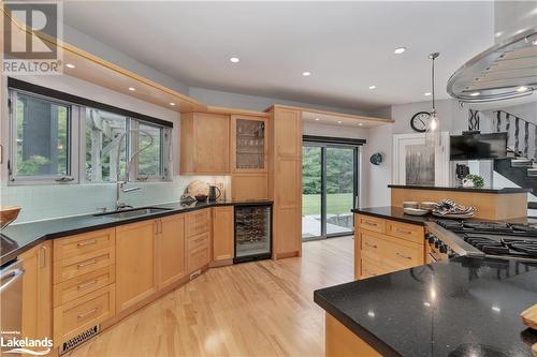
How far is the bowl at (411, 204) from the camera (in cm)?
289.3
